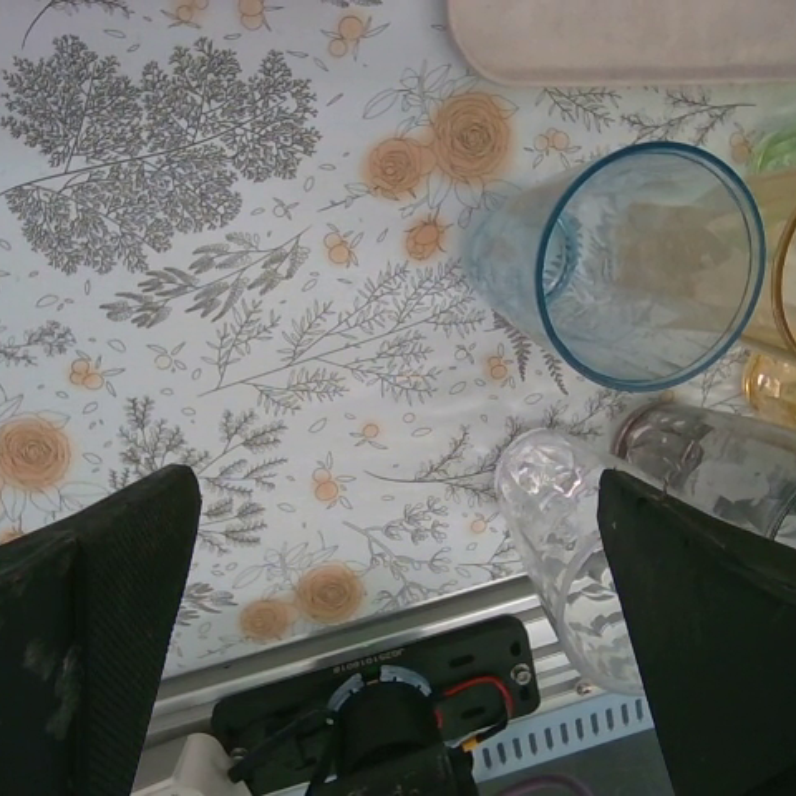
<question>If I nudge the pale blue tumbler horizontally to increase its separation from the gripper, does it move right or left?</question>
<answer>right</answer>
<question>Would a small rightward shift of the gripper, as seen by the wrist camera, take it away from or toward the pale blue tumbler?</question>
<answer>toward</answer>
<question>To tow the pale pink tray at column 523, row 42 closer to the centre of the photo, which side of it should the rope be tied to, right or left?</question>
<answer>left</answer>
